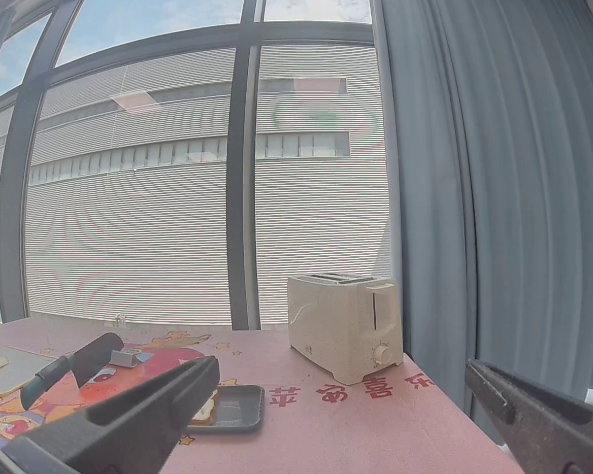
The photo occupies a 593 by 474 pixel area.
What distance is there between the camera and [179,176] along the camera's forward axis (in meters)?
1.104

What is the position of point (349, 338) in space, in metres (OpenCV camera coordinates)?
(0.078, 0.157, 0.387)

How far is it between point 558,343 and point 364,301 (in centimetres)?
121.1

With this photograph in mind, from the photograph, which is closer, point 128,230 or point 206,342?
point 206,342

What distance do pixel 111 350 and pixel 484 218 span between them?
113.7cm

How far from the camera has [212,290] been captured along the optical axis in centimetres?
108.6

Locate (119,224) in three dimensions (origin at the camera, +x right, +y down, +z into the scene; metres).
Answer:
(-0.821, -0.054, 1.129)

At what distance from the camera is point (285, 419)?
30.9 cm

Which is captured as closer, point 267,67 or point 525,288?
point 525,288

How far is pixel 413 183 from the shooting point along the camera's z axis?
0.798 meters

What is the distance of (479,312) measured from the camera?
802 millimetres

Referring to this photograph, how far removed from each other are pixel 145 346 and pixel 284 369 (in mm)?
350

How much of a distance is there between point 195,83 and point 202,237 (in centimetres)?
71.5

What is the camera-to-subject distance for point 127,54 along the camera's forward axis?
1.115m

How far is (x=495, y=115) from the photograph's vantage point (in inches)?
31.81

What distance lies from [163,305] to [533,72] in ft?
6.570

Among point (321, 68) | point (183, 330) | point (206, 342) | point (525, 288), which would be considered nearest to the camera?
point (206, 342)

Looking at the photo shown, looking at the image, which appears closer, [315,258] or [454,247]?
[454,247]

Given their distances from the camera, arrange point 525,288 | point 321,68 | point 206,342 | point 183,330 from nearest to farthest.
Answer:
point 206,342 → point 183,330 → point 525,288 → point 321,68

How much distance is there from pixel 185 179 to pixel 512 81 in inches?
58.53

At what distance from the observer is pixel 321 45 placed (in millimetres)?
1050

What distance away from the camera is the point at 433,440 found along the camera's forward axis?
0.741 ft

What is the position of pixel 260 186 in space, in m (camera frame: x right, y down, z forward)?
(-0.145, -0.200, 1.056)
